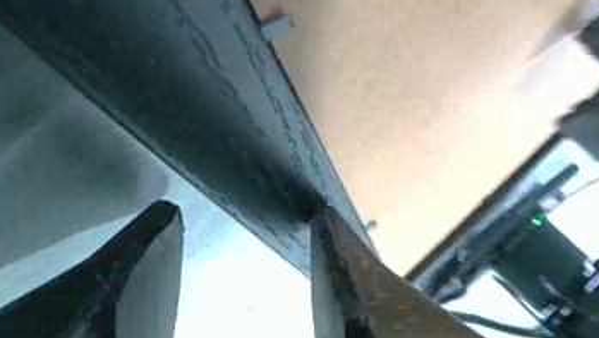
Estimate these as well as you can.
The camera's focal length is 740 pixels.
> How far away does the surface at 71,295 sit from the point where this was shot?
9 cm
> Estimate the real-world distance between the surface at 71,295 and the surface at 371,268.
4 cm
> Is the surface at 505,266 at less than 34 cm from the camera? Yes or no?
no
